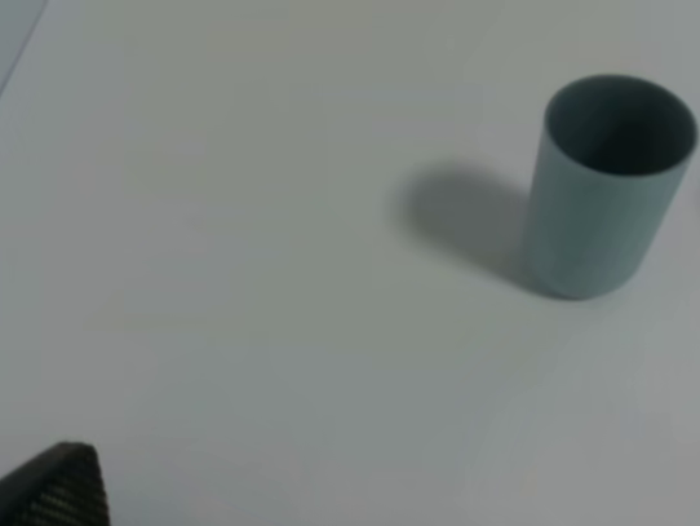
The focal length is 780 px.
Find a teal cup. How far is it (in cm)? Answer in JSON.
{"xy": [611, 180], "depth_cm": 33.9}
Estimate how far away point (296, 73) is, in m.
0.535
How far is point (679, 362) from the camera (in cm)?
39.5
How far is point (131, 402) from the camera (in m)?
0.386
